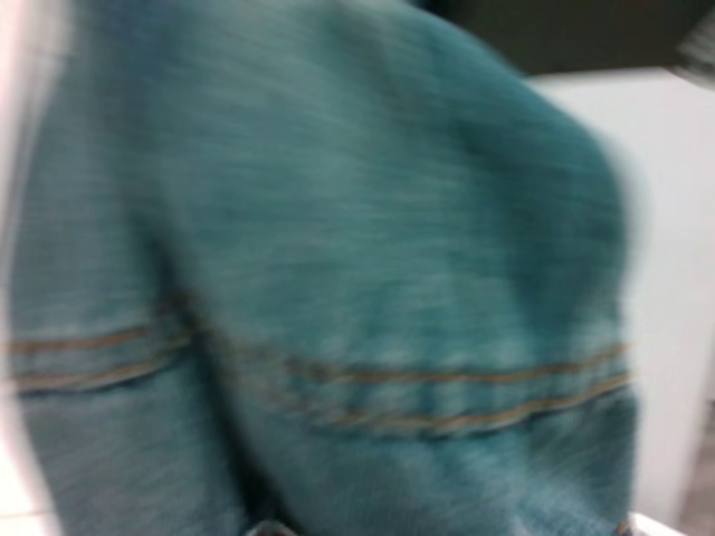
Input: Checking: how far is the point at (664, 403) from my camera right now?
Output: 72.7 centimetres from the camera.
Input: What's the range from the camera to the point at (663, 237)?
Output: Roughly 72.1 centimetres from the viewpoint.
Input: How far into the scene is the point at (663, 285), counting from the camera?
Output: 72.6 centimetres.
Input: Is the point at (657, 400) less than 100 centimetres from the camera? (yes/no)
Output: yes
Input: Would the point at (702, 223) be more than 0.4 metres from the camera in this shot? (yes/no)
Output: yes
